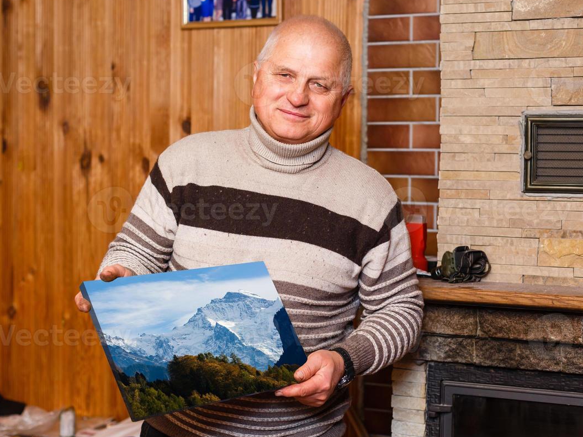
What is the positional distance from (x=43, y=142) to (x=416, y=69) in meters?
1.35

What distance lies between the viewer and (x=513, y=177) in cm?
193

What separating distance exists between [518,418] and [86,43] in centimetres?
186

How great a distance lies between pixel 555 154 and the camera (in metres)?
1.90

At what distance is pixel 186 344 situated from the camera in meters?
1.21

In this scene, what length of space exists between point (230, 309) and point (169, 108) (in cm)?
141

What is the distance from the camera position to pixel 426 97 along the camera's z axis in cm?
224

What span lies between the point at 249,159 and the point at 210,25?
115 cm

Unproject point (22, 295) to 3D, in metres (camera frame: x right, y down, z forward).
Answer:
(-0.99, 0.28, 2.70)

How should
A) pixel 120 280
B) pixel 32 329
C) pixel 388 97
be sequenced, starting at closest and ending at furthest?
pixel 120 280 → pixel 388 97 → pixel 32 329

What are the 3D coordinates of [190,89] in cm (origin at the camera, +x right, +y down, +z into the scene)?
(-34, -43, 247)

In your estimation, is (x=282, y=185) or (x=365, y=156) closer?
(x=282, y=185)

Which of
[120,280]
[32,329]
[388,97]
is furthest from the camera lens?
[32,329]

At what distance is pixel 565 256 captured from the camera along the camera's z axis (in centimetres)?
188

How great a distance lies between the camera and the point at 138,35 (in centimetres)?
251

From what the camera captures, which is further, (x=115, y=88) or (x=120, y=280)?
(x=115, y=88)

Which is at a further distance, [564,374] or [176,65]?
[176,65]

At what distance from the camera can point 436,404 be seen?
1.90m

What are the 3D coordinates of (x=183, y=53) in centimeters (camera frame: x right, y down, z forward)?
(-37, -56, 247)

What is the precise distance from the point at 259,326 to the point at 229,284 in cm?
9

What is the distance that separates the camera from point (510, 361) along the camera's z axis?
184 cm

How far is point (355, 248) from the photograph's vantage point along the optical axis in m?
1.40

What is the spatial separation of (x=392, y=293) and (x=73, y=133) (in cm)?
160
